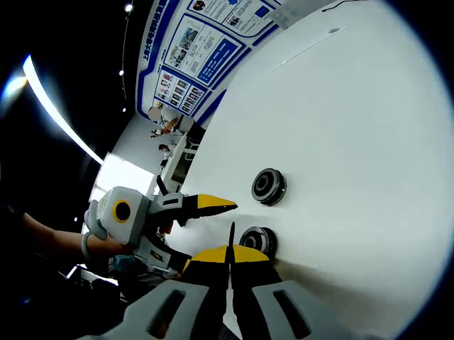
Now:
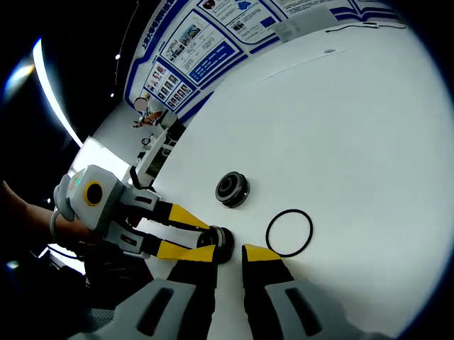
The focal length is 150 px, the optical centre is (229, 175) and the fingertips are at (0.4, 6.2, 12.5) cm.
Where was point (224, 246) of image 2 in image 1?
[268, 248]
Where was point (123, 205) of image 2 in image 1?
[152, 214]
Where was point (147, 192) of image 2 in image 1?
[173, 194]
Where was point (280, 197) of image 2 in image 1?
[321, 191]
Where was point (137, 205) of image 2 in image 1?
[165, 209]
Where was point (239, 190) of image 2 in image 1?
[277, 187]
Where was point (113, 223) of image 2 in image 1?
[143, 238]
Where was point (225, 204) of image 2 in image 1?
[264, 203]
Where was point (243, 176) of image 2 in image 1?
[278, 171]
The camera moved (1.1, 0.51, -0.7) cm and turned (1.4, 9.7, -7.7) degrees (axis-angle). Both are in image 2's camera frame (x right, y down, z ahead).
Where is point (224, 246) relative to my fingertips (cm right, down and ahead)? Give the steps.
Match in image 1: (268, 248)
Lens distortion: too large to triangulate
Depth by eye ≈ 13.7 cm
Right of the camera ≈ -0.6 cm
Down from the camera ≈ 7.1 cm
From the fingertips = (right, down, depth) - fingertips = (-0.6, 7.1, 13.7) - (0.4, 6.2, 12.5) = (-1.0, 0.9, 1.2) cm
Between the fingers? maybe
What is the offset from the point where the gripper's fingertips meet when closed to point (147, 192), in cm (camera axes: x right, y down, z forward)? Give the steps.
Match in image 1: (173, 194)
Lens distortion: too large to triangulate
Depth by eye ≈ 16.6 cm
Right of the camera ≈ -10.3 cm
Down from the camera ≈ 2.1 cm
From the fingertips = (right, down, depth) - fingertips = (-10.3, 2.1, 16.6) - (0.4, 6.2, 12.5) = (-10.7, -4.1, 4.1) cm
Between the fingers? no
